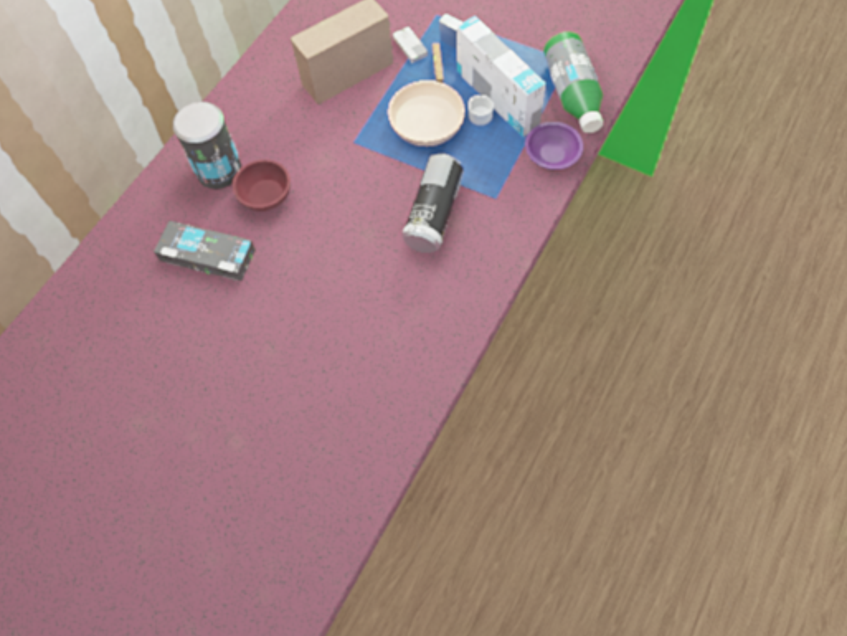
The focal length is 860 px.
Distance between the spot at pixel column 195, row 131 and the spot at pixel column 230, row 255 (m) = 0.169
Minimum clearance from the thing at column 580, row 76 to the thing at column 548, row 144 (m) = 0.008
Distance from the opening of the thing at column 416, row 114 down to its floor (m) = 0.022
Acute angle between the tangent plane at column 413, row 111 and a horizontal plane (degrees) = 0
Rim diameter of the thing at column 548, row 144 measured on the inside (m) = 0.073
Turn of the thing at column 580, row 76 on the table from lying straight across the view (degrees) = 78
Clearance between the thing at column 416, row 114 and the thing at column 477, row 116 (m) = 0.008
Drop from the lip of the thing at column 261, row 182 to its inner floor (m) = 0.028
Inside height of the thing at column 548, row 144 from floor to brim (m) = 0.019
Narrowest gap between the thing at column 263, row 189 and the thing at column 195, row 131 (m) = 0.009
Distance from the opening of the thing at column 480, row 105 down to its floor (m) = 0.023
